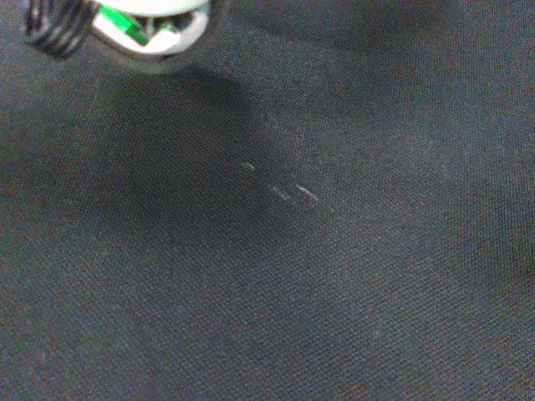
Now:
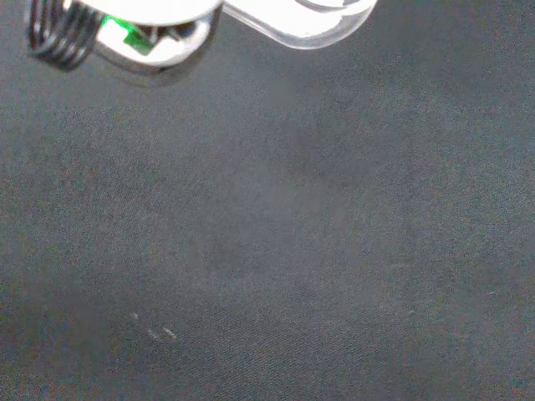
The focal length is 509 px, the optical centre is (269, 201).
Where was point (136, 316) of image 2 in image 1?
[247, 169]
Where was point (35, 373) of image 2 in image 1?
[98, 249]
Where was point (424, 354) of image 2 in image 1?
out of view
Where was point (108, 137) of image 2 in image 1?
out of view
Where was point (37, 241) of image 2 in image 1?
[90, 65]
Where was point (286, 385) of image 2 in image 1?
[502, 273]
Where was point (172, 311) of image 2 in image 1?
[302, 162]
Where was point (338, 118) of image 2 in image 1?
out of view
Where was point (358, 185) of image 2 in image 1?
out of view
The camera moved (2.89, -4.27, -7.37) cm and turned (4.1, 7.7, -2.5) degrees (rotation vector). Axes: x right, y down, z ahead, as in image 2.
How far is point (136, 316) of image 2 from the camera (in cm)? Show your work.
Same point in image 1: (247, 169)
Lens distortion: small
Corrected for the turn = (247, 169) rotated by (-4.1, -7.7, 2.5) degrees = (178, 203)
Disparity in y = 203 - 316 = -113 px
Pixels from centre = 203 - 201 = 2 px
Depth = (focal length × move down - pixels from centre × move ahead) / disparity = (509 × (-4.27) - 2 × (-7.37)) / (-113) = (-2173.43 - (-14.74)) / (-113) = -2158.69 / (-113) = 19.1 cm
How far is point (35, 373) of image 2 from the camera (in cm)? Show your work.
Same point in image 1: (98, 249)
Lens distortion: small
Corrected for the turn = (98, 249) rotated by (-4.1, -7.7, 2.5) degrees = (13, 280)
Disparity in y = 280 - 373 = -93 px
Pixels from centre = 280 - 201 = 79 px
Depth = (focal length × move down - pixels from centre × move ahead) / disparity = (509 × (-4.27) - 79 × (-7.37)) / (-93) = (-2173.43 - (-582.23)) / (-93) = -1591.2 / (-93) = 17.1 cm
